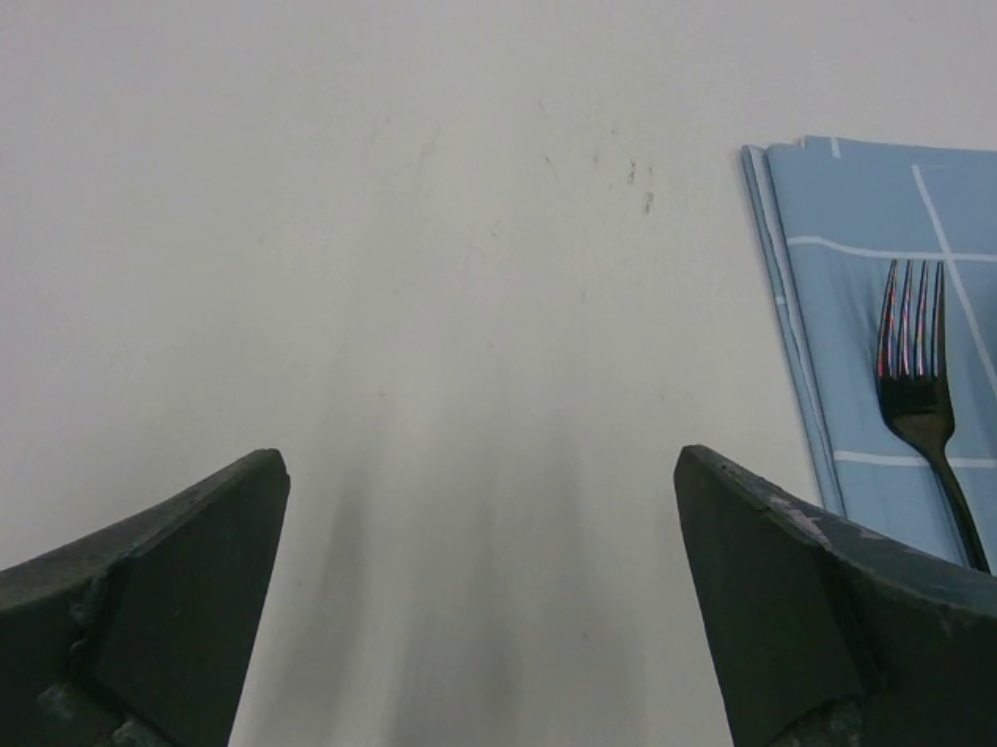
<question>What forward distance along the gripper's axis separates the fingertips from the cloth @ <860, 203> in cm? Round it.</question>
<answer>14</answer>
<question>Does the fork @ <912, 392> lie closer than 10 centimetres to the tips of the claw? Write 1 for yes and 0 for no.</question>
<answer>0</answer>
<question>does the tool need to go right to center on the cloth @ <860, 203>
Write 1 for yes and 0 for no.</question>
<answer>1</answer>
